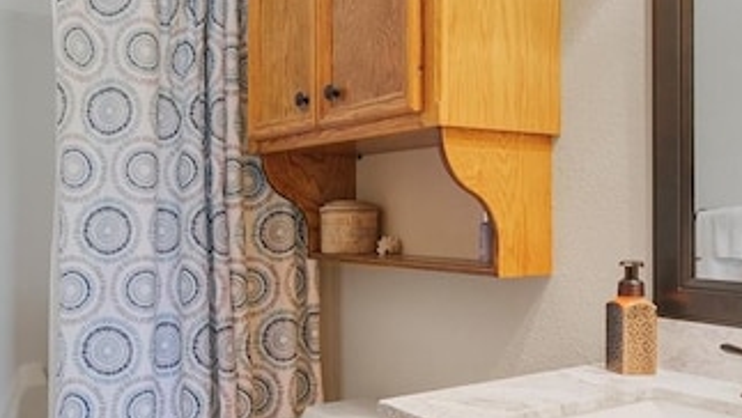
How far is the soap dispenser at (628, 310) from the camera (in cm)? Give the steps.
Edges: (631, 259), (631, 375)
Actual span: about 19.6 cm
Span in the image = 375 - 259 = 116 px
Focal length: about 690 px
Depth = focal length * actual span / span in the image = 690 * 19.6 / 116 = 116.6 cm
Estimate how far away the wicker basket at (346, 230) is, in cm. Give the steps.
Edges: (319, 227), (380, 227)
Actual span: about 16.3 cm
Span in the image = 380 - 319 = 61 px
Depth = focal length * actual span / span in the image = 690 * 16.3 / 61 = 184.4 cm
